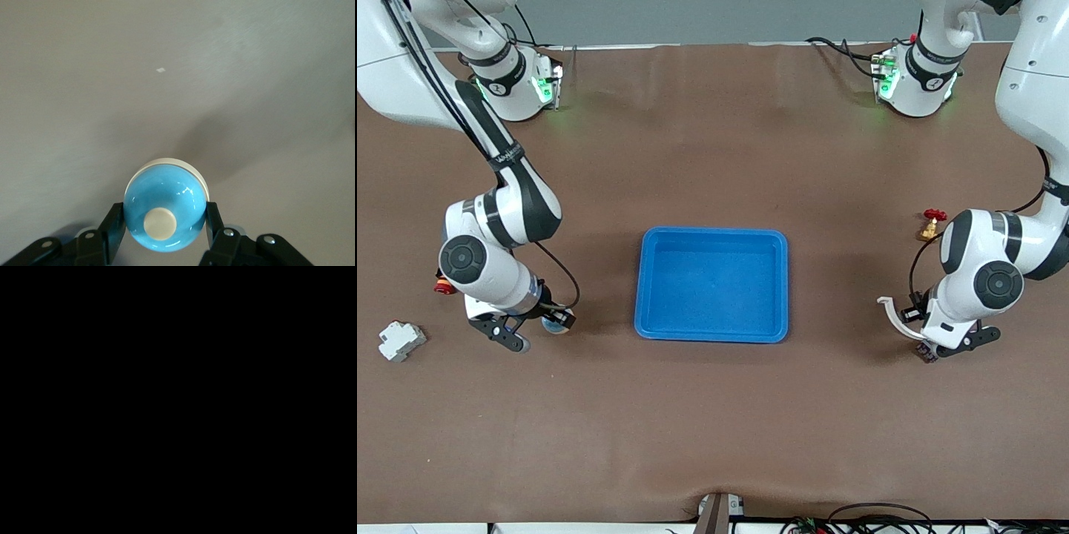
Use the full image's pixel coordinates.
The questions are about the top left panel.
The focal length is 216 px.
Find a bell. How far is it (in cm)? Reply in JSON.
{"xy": [162, 213], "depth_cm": 12.3}
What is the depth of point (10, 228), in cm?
24.3
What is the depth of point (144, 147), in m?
0.222
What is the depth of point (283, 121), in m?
0.212
